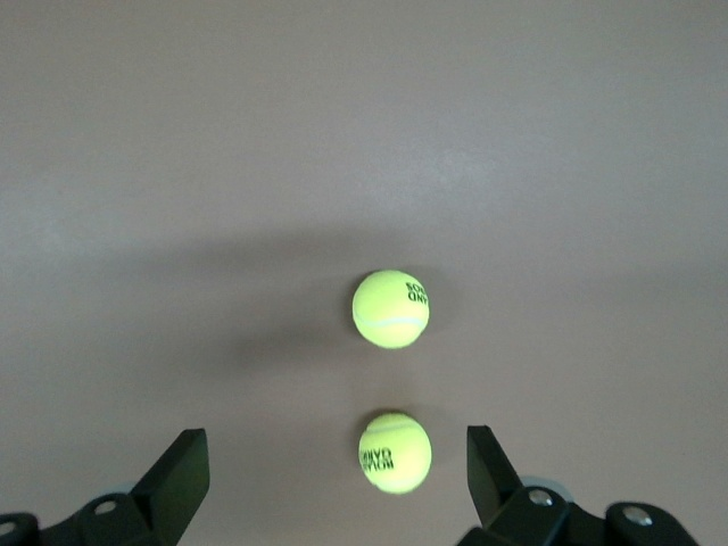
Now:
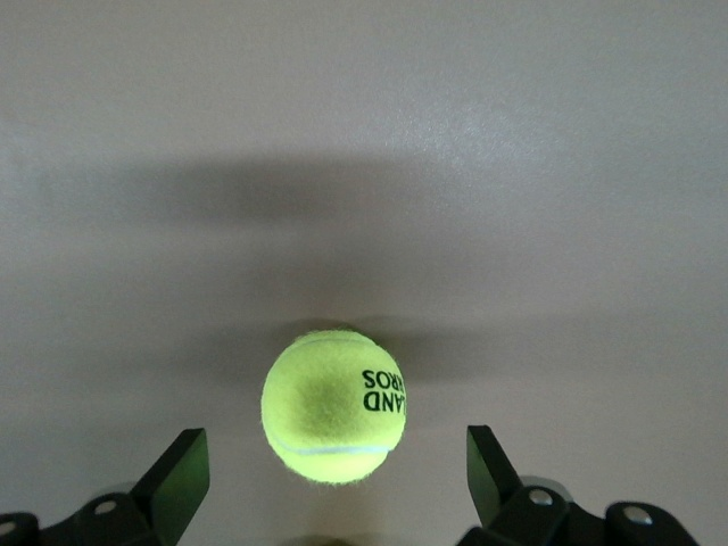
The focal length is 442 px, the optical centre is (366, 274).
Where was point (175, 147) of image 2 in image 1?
[294, 180]
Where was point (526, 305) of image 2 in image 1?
[490, 252]
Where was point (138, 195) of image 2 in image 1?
[274, 207]
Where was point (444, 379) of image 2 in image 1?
[448, 299]
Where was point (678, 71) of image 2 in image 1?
[552, 121]
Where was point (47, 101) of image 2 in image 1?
[226, 162]
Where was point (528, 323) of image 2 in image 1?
[492, 262]
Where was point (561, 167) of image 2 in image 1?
[499, 175]
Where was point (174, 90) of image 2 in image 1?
[293, 151]
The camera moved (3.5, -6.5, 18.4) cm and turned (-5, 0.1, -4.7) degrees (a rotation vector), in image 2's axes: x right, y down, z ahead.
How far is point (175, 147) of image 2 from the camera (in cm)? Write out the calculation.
In image 1: (294, 180)
Lens distortion: small
Without the rotation = (294, 180) rotated by (5, -0.1, 4.7) degrees = (301, 133)
Disparity in x = 301 - 175 = 126 px
Pixels from centre = 301 - 366 = -65 px
Depth = (focal length × move right - pixels from centre × move ahead) / disparity = (442 × 3.5 - (-65) × 18.4) / 126 = (1547 - (-1196)) / 126 = 2743 / 126 = 21.8 cm
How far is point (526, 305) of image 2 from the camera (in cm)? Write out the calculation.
In image 1: (490, 252)
Lens distortion: small
Without the rotation = (490, 252) rotated by (5, -0.1, 4.7) degrees = (493, 223)
Disparity in y = 223 - 305 = -82 px
Pixels from centre = 223 - 274 = -51 px
Depth = (focal length × move down - pixels from centre × move ahead) / disparity = (442 × (-6.5) - (-51) × 18.4) / (-82) = (-2873 - (-938.4)) / (-82) = -1934.6 / (-82) = 23.6 cm
